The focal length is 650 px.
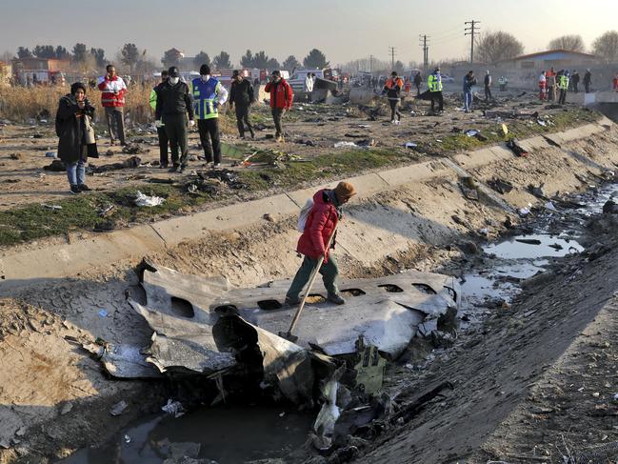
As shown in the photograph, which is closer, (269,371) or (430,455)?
(430,455)

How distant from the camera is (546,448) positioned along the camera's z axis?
3754 millimetres

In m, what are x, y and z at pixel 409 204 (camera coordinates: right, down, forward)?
(2.00, -0.55, 12.88)

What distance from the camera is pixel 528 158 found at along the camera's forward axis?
18609mm

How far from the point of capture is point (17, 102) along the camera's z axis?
63.9 ft

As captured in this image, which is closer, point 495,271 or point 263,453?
point 263,453

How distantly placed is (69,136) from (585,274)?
294 inches

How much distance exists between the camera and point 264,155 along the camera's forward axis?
1326 centimetres

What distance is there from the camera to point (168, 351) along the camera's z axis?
6.36 m

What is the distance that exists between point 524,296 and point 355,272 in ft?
8.24

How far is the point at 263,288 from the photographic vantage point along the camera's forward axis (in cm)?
820

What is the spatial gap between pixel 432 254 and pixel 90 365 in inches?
263

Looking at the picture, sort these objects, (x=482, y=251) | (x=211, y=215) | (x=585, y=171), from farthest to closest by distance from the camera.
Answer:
(x=585, y=171) > (x=482, y=251) > (x=211, y=215)

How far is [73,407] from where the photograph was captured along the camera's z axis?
19.7ft

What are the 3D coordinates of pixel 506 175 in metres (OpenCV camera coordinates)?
(5.07, -1.45, 16.75)

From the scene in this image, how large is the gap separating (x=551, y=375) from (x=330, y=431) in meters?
2.02

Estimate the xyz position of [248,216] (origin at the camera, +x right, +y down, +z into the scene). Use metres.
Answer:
(-0.95, -0.24, 10.09)

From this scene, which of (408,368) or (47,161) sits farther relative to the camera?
(47,161)

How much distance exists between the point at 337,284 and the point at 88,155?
4.45 m

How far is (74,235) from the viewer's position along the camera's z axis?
805 centimetres

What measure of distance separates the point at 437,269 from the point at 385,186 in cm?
282

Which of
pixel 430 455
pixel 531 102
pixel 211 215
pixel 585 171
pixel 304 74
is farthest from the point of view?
pixel 304 74

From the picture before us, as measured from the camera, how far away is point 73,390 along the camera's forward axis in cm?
613
